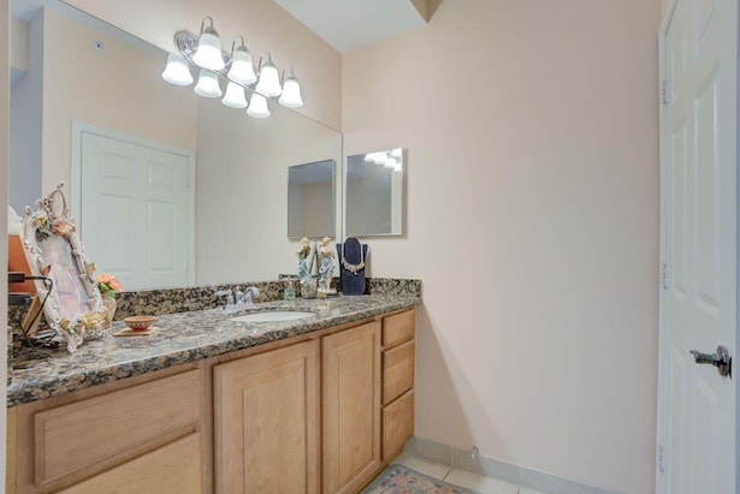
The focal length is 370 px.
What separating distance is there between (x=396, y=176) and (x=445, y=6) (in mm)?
980

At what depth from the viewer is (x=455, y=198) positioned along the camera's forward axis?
2.03 meters

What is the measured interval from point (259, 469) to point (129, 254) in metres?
0.92

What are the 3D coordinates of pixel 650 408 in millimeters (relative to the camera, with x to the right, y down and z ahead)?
(1210, 696, 1556)

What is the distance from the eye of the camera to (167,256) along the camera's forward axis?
1.54m

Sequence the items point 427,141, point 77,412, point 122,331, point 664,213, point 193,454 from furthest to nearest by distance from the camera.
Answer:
point 427,141
point 664,213
point 122,331
point 193,454
point 77,412

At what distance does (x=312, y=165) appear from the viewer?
2322 millimetres

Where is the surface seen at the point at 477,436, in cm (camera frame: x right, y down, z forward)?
(57, 102, 195)

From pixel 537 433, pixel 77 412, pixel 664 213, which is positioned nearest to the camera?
pixel 77 412

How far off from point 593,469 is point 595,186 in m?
1.30

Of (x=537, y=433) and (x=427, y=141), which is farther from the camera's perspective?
(x=427, y=141)

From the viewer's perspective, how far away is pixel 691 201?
1.13 meters

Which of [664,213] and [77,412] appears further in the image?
[664,213]

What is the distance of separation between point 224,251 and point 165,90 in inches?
29.0

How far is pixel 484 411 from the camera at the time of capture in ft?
6.33

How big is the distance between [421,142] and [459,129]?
23 centimetres

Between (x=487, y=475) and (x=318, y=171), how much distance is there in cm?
198

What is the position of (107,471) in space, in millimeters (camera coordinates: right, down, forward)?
(-568, 488, 799)

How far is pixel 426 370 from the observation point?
211cm

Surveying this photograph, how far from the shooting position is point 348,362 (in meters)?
1.57

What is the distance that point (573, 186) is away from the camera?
67.8 inches

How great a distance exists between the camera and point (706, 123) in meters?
0.99

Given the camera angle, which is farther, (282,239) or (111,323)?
(282,239)
